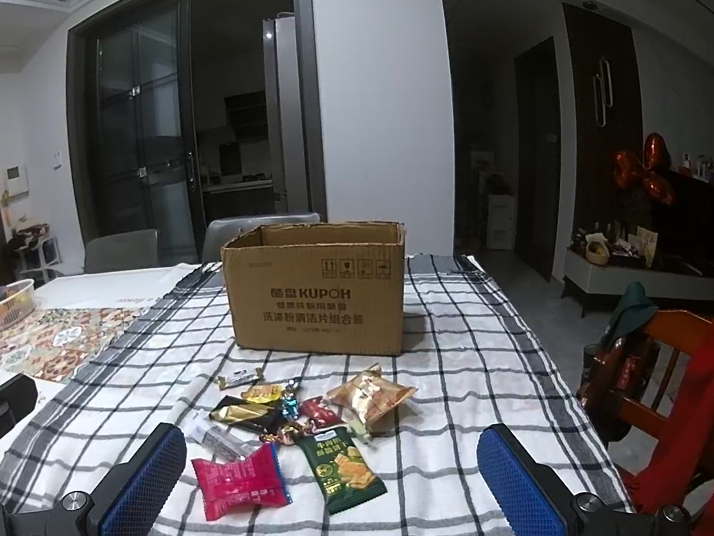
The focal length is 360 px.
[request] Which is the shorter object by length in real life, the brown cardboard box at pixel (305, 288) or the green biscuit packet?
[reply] the green biscuit packet
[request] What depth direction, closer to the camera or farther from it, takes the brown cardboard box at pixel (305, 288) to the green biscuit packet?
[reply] closer
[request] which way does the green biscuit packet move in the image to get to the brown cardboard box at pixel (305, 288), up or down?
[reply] up
